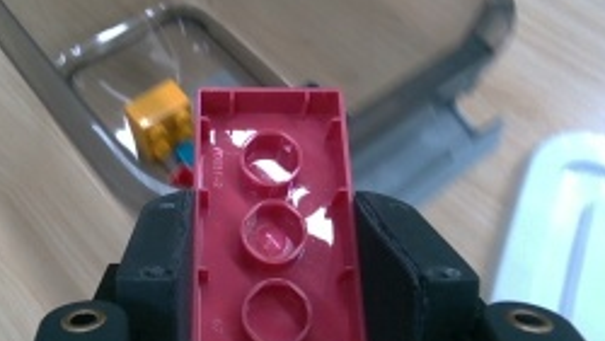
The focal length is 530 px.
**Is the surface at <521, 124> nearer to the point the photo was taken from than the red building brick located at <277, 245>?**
No

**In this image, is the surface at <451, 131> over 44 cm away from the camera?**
No

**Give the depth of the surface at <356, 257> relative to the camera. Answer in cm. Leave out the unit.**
9.2

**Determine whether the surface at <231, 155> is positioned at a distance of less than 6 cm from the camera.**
No

